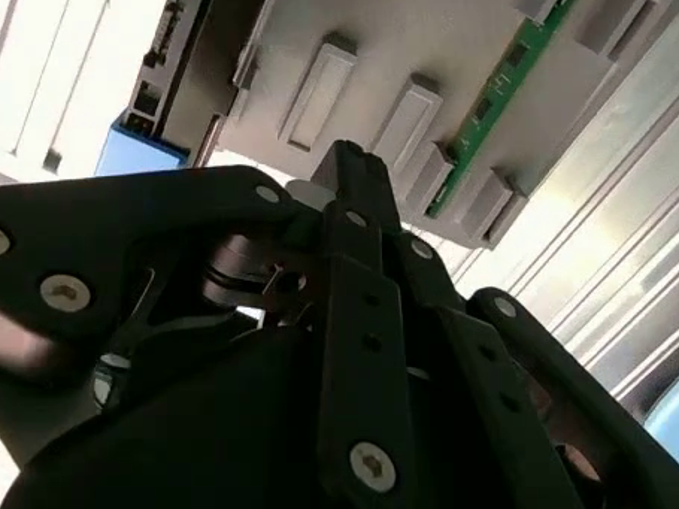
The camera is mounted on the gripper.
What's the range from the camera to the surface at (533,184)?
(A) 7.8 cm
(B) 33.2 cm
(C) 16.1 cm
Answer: B
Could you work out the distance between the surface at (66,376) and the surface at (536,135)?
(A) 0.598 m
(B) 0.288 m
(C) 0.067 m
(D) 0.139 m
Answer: B
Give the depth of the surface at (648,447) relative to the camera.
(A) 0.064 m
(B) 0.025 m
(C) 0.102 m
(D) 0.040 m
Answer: C
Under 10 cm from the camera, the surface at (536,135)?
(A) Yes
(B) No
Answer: B
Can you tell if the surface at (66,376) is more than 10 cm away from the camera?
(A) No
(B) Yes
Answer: A
